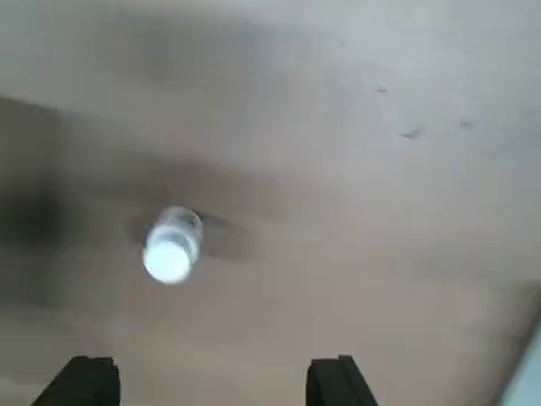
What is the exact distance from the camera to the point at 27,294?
35.2 cm

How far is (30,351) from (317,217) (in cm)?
27.6

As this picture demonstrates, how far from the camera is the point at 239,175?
1.058ft

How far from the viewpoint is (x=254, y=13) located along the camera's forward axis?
0.940 feet

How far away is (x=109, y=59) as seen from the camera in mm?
293

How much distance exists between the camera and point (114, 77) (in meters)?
0.297

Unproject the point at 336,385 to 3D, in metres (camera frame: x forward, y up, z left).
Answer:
(0.116, -0.048, -0.017)

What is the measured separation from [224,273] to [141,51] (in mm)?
172

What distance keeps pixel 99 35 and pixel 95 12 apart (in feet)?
0.045

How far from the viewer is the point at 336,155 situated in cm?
31.9

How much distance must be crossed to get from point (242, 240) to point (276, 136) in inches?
3.26

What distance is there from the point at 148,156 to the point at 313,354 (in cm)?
21.4

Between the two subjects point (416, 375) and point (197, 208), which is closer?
point (197, 208)

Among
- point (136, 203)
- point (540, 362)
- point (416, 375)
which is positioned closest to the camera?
point (136, 203)

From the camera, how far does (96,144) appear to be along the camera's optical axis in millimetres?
312

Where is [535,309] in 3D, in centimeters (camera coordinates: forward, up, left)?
(36.6, -8.6, -21.3)

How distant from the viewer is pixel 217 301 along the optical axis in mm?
358

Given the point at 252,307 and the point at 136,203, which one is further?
the point at 252,307

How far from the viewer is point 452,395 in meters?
0.395

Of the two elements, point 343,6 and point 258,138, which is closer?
point 343,6

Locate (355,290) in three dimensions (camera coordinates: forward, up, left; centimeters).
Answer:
(35.7, -7.0, -6.7)

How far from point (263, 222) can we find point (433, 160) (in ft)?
0.419

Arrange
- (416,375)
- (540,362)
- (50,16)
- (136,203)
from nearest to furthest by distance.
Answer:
(50,16)
(136,203)
(540,362)
(416,375)
